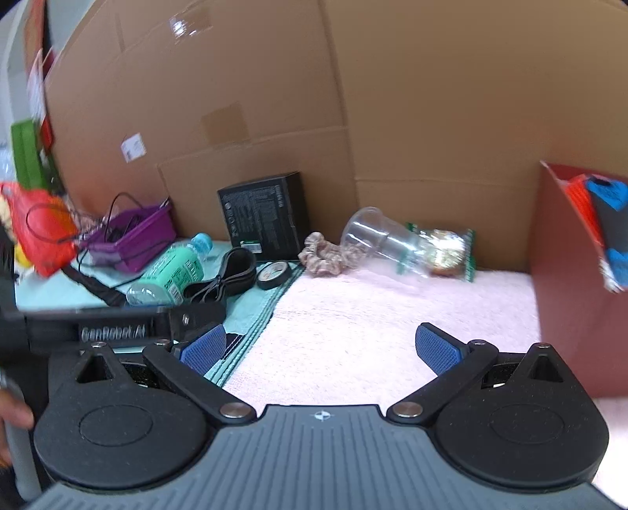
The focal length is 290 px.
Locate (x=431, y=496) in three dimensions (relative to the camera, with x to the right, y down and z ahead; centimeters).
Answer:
(1.8, 3.9, 3.4)

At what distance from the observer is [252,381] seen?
0.704ft

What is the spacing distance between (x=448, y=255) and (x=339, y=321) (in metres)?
0.115

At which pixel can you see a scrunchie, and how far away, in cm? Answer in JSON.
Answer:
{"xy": [324, 255], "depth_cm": 30.0}

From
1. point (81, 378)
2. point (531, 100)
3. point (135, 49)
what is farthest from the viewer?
point (135, 49)

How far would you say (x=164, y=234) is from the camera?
0.448m

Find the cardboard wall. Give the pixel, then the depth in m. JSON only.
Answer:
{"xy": [353, 98], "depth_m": 0.235}

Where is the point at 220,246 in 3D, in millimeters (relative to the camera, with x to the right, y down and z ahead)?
(-145, -18, 423)

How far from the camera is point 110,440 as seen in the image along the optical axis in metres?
0.040

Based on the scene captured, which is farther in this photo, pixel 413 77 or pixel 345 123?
pixel 345 123

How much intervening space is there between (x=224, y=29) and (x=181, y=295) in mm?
298

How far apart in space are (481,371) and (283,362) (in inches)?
7.04

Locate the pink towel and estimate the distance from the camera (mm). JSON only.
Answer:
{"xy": [373, 310], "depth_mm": 250}

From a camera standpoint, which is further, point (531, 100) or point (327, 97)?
point (327, 97)

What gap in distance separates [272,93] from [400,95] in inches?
5.04

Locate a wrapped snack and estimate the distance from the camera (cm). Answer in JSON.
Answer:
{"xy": [448, 253], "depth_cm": 25.3}

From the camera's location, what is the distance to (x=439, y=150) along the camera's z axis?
22.8 cm

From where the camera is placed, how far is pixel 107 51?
31.6 centimetres

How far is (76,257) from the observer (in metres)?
0.540

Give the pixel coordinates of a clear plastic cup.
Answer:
(377, 235)

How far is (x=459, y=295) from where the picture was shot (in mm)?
241

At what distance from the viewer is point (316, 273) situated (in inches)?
11.62
